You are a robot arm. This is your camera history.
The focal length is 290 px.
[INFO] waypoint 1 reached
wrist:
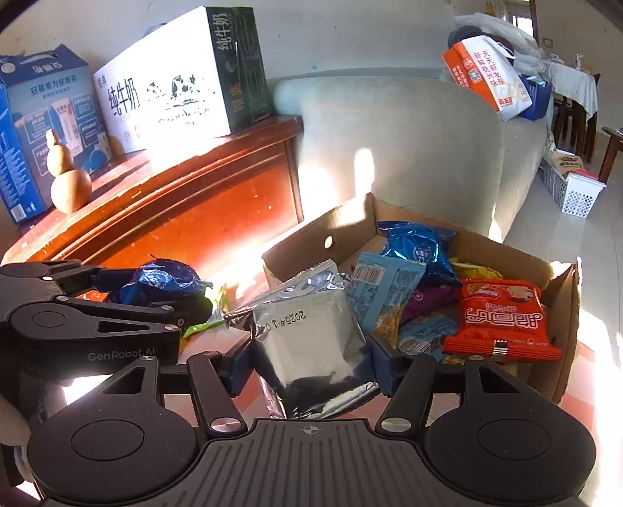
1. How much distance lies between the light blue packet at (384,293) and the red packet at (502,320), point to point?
Roughly 10.6 cm in a straight line.
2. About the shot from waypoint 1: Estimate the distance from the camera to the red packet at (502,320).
Depth: 18.4 cm.
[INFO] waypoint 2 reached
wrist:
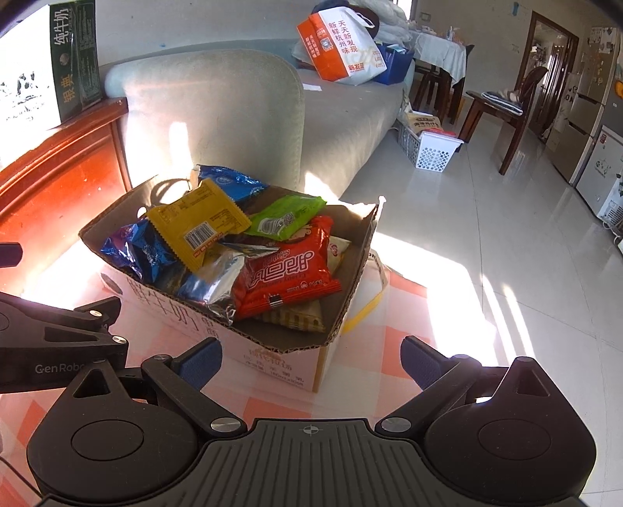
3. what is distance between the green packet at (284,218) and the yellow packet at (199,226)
7.8 cm
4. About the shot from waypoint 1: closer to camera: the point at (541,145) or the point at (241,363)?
The point at (241,363) is nearer the lens.
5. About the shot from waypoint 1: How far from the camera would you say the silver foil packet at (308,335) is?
It's 11.8 cm away.
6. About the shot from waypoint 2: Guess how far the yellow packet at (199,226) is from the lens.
Close to 23.9 cm.
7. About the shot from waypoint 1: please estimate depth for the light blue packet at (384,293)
It's 24.9 cm away.
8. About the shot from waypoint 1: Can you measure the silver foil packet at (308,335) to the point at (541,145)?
Roughly 134.9 cm in a straight line.
